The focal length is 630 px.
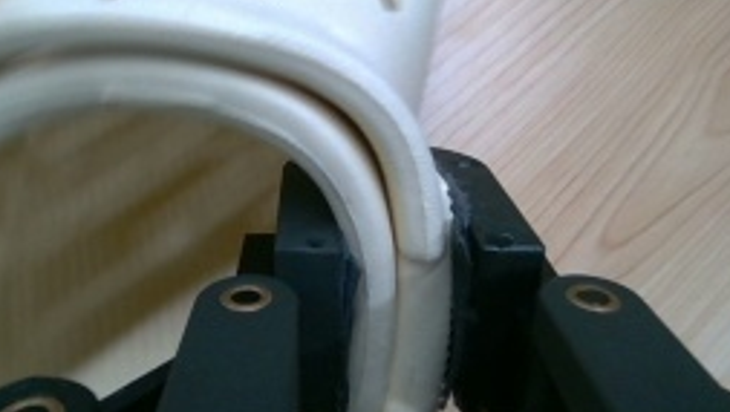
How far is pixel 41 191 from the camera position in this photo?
0.158 meters

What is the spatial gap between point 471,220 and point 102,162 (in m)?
0.117

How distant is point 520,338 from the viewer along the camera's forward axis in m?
0.084

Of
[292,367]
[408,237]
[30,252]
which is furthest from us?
[30,252]

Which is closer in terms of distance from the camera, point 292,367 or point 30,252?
point 292,367

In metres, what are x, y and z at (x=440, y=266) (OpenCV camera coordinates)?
(0.010, 0.008, 0.086)

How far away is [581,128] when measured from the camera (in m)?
0.199

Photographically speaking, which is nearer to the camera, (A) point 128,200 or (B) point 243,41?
(B) point 243,41

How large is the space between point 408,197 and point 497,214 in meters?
0.014

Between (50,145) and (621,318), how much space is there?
0.148m

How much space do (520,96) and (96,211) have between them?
13.0cm

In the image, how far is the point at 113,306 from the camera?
153mm

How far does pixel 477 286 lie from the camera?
82 millimetres

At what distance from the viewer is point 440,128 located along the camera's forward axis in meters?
0.189

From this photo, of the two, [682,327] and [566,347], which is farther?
[682,327]

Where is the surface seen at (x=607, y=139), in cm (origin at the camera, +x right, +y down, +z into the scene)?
(7.5, -2.1, 20.0)

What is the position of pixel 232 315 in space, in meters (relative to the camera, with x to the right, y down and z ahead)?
(-0.015, 0.012, 0.070)

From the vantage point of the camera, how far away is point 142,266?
0.158m

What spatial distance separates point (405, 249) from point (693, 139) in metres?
0.159

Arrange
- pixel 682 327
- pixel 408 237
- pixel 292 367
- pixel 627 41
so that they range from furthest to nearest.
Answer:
pixel 627 41
pixel 682 327
pixel 408 237
pixel 292 367

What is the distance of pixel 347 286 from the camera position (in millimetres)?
82

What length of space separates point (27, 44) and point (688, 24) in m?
0.217

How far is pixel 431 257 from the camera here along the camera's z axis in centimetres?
8.5
